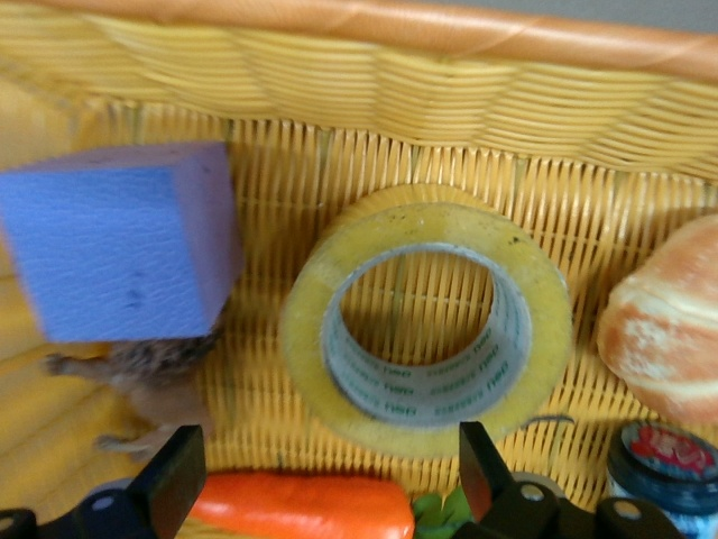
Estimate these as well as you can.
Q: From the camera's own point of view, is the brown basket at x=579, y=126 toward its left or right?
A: Right.
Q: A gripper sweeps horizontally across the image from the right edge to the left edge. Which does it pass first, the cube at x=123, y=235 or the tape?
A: The tape.
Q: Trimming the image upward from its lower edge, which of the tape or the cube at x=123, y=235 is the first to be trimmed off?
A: The tape.
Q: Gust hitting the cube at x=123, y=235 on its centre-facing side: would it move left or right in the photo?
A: Left.
